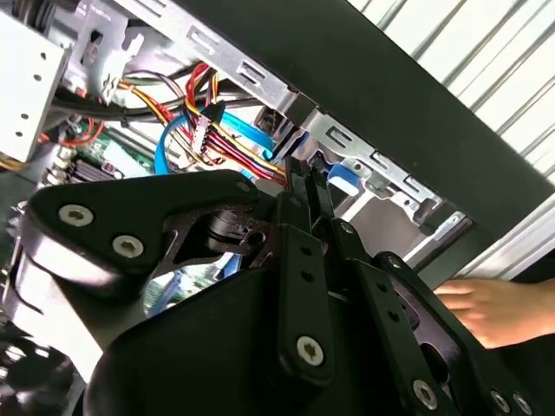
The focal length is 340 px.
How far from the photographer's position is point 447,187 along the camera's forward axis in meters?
0.163

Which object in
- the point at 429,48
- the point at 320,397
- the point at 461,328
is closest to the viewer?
the point at 320,397

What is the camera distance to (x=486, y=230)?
6.90 inches

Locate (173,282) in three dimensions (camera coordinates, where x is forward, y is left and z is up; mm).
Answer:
(401, 121, -89)

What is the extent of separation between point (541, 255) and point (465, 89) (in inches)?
9.70

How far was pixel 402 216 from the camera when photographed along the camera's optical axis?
0.236 m

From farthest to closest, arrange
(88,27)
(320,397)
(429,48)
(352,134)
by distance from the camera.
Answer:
(429,48), (88,27), (352,134), (320,397)

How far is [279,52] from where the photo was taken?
13.1cm

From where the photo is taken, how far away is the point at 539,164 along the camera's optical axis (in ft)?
1.153

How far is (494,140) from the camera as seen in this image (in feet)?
0.495

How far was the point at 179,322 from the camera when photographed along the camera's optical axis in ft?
0.217

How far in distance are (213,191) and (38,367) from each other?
35.9 centimetres

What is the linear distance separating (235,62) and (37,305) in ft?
0.351

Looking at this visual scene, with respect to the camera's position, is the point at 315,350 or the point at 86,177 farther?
the point at 86,177

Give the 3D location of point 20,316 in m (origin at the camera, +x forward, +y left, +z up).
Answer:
(0.079, 0.060, -0.026)

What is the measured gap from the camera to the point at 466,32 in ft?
0.946

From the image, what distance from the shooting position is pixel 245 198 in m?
0.111

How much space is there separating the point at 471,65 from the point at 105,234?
0.339m

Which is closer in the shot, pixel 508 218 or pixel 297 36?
pixel 297 36

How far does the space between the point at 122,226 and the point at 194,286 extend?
1.145 ft

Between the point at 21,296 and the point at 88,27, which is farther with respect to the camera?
the point at 88,27

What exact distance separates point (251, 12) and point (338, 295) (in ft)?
0.336

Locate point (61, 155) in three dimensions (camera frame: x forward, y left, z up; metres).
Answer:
(0.309, 0.195, 0.046)
